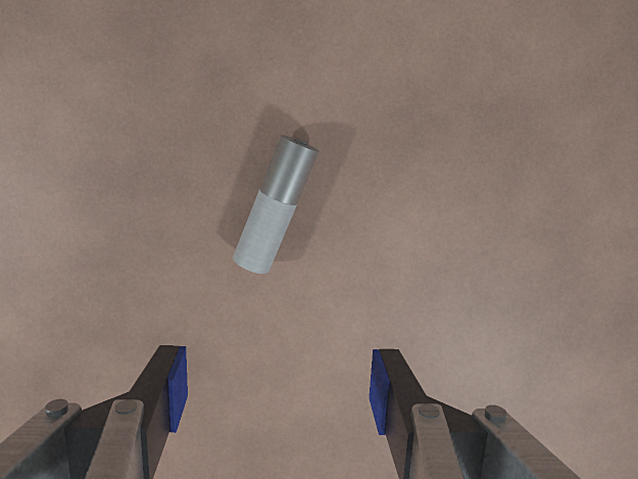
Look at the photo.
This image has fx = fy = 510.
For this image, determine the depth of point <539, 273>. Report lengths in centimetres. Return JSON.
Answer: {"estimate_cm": 29.8}
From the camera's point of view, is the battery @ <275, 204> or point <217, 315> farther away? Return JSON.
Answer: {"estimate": "point <217, 315>"}
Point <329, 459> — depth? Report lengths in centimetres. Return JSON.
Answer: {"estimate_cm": 32.7}
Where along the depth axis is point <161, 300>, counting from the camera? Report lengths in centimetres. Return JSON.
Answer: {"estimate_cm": 28.8}
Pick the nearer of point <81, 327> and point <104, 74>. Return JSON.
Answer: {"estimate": "point <104, 74>"}
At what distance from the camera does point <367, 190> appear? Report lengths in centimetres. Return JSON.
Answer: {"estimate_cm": 27.7}
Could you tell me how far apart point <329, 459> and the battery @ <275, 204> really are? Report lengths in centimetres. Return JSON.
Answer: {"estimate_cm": 17.6}
